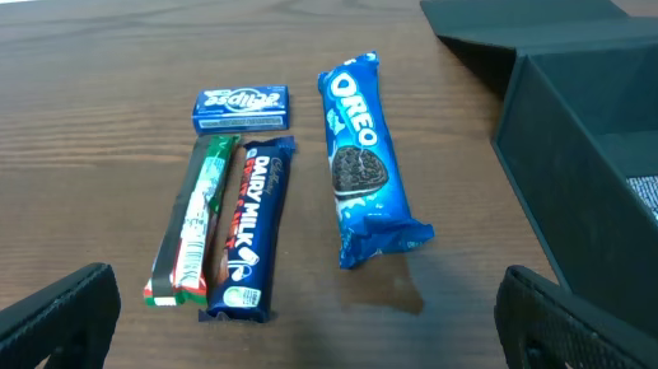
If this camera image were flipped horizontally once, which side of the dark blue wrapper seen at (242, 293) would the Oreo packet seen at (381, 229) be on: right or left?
left
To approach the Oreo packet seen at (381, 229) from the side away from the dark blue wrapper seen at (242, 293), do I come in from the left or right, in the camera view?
right
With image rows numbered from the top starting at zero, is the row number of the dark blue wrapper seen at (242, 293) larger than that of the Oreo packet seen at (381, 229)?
yes
